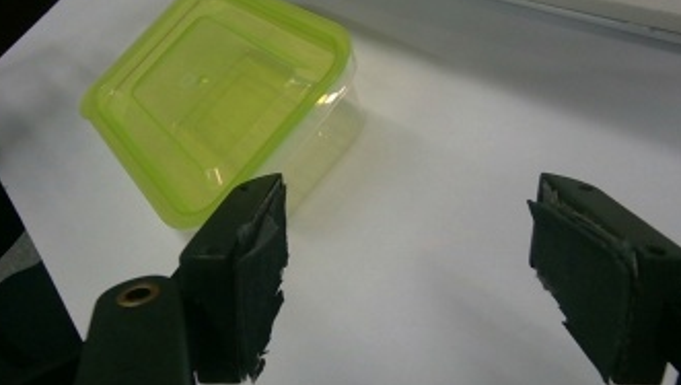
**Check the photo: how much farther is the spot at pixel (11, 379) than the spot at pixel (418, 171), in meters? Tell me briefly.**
Around 0.112 meters deeper.

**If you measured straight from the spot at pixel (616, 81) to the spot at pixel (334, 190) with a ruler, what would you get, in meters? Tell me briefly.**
Close to 0.134 meters.

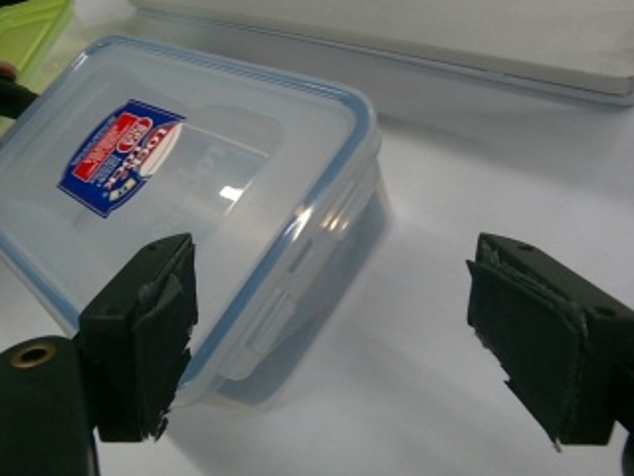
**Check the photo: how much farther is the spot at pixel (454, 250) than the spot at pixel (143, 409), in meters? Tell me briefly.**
Around 0.119 meters deeper.

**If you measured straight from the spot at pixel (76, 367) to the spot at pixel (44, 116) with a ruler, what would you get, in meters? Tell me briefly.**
Close to 0.204 meters.

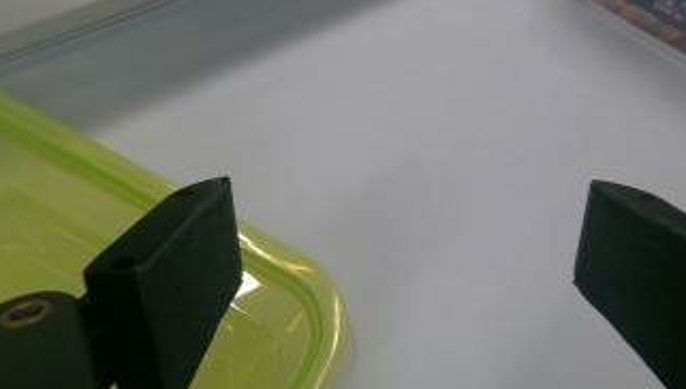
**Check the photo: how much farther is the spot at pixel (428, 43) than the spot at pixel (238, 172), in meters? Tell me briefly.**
Around 0.050 meters deeper.

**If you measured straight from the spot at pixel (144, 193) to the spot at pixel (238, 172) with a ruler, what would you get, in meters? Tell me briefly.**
Close to 0.036 meters.

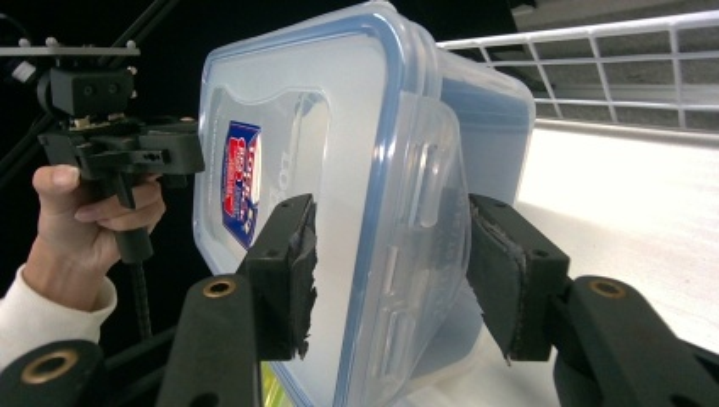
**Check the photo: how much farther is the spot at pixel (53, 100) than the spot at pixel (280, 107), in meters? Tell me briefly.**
Around 0.093 meters deeper.

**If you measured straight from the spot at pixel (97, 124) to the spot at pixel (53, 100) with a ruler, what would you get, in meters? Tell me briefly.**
Close to 0.029 meters.

